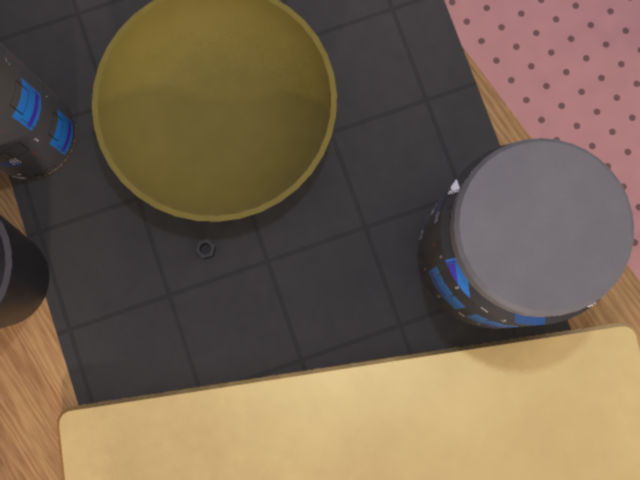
Euclidean the bowl at (214, 105)–the spot at pixel (633, 151) (centimeters): 106
the spot at pixel (633, 151) observed depth (centimeters): 134
additional distance the spot at pixel (400, 70) beyond the jar at (527, 236) (centimeters): 12
nearer item, the spot at pixel (487, 55) vs the spot at pixel (537, 334): spot at pixel (537, 334)
distance from the spot at pixel (400, 70) to the jar at (527, 236) (centimeters): 16
the bowl at (214, 105) z-depth (centimeters): 46
